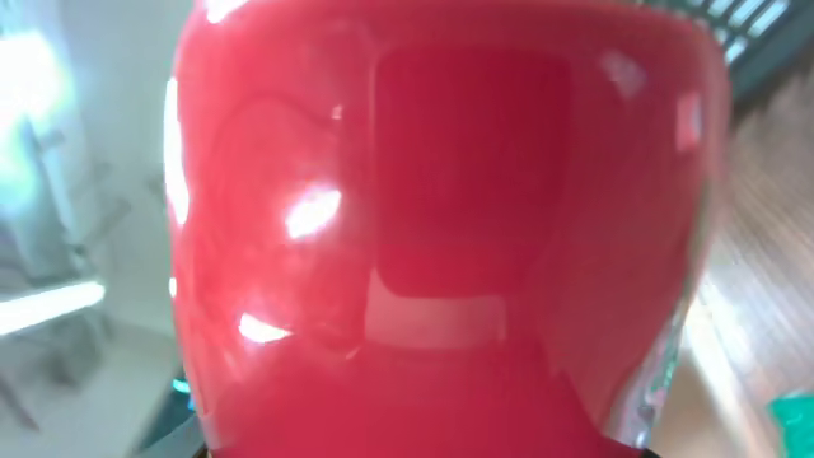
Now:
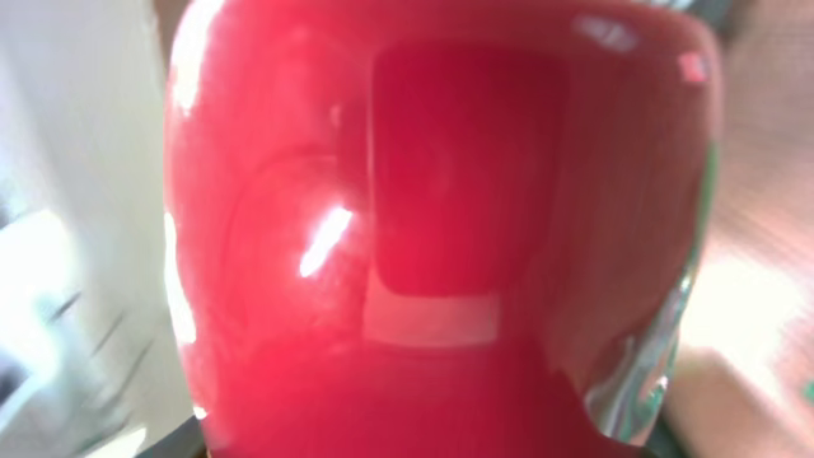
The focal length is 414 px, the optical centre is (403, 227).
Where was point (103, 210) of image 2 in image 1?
[105, 55]
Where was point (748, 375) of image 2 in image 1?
[711, 379]
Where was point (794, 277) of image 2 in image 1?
[799, 299]
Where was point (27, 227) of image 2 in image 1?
[20, 47]
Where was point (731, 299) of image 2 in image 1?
[723, 305]
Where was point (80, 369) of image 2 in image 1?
[54, 209]
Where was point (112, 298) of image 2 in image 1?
[98, 149]
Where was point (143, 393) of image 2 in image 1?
[111, 250]
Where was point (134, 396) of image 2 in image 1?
[102, 250]
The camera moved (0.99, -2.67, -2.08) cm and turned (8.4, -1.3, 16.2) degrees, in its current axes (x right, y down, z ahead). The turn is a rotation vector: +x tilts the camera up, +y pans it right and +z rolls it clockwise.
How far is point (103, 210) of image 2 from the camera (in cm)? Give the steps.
Same point in image 1: (105, 55)
Lens distortion: small
Corrected for the turn = (105, 55) rotated by (-8.4, 1.3, -16.2) degrees = (103, 206)
Disparity in y = 206 - 210 = -4 px, too small to triangulate
Depth by eye ≈ 223.4 cm
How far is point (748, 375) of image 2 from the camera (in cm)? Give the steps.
Same point in image 1: (711, 379)
Lens distortion: small
Corrected for the turn = (711, 379) rotated by (-8.4, 1.3, -16.2) degrees = (784, 352)
Disparity in x = 784 - 748 = 36 px
Pixels from centre = 784 - 403 = 381 px
Depth = (focal length * move right - pixels from centre * move ahead) / disparity = (414 * 0.99 - 381 * (-2.08)) / 36 = (409.86 - (-792.48)) / 36 = 1202.34 / 36 = 33.4 cm
